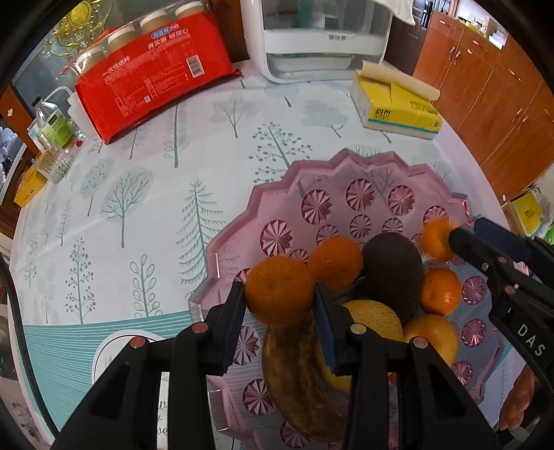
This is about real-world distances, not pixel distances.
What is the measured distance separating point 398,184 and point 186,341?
197 mm

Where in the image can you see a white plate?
(114, 350)

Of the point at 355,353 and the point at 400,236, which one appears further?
the point at 400,236

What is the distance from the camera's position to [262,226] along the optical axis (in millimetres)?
155

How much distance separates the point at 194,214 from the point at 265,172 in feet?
0.308

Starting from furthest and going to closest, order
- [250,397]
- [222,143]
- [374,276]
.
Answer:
[222,143]
[374,276]
[250,397]

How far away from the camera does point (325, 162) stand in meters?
0.161

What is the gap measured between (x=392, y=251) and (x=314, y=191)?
7.8 cm

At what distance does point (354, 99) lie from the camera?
283 mm

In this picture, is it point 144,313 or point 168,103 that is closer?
point 144,313

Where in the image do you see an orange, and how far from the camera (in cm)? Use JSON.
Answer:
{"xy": [279, 290], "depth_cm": 10.4}

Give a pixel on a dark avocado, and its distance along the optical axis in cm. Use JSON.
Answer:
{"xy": [393, 267], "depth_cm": 14.0}

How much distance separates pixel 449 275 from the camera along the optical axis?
135 mm

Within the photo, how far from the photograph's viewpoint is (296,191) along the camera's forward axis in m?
0.161

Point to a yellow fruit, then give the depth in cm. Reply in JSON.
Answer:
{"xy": [372, 317], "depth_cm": 11.8}

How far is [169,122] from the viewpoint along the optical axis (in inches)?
11.56

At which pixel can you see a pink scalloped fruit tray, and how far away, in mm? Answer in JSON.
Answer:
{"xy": [277, 194], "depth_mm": 155}

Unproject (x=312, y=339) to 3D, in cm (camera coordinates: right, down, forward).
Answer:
(2.5, 7.1, 13.1)

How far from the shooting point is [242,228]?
14.6 cm

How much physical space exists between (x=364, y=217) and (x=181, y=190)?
207 mm

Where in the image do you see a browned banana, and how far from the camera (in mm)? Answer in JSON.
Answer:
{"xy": [298, 377], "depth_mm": 111}

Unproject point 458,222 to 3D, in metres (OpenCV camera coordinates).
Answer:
(0.178, -0.012, 0.150)

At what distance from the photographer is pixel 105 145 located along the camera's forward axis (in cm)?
29.5
